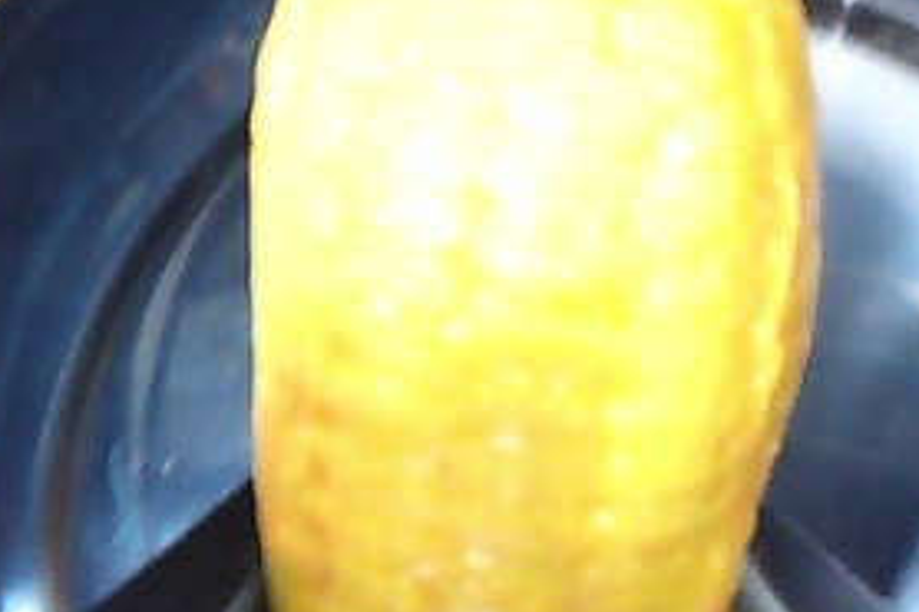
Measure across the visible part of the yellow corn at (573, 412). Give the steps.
Real span ~ 3.6 cm
Edges: (255, 404), (787, 419)
Apparent span = sqrt((787 - 255)**2 + (419 - 404)**2) = 532 px
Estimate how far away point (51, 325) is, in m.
0.182
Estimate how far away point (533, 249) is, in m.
0.089
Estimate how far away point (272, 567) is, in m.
0.104
